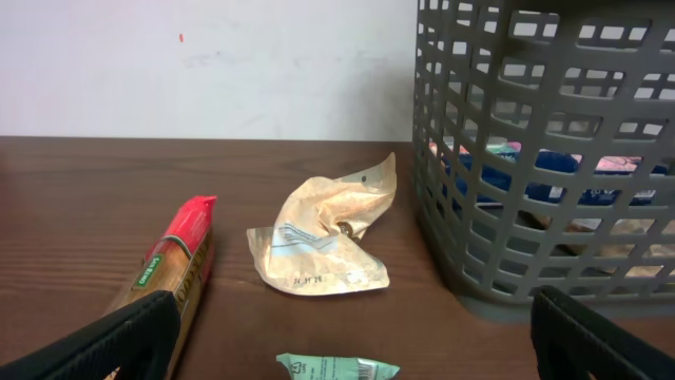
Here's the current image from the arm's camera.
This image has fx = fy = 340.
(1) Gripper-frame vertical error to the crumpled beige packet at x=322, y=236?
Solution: 10.8 cm down.
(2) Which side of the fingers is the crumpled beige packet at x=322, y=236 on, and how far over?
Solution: 1.6 cm left.
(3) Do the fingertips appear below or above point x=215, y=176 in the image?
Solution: Below.
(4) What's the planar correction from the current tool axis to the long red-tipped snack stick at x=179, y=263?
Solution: 12.1 cm left and 9.2 cm down.
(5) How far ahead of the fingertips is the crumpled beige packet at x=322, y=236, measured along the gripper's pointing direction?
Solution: 19.8 cm.
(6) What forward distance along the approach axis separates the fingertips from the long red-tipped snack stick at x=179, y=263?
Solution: 13.8 cm.
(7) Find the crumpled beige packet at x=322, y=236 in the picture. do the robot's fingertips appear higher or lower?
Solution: Lower.
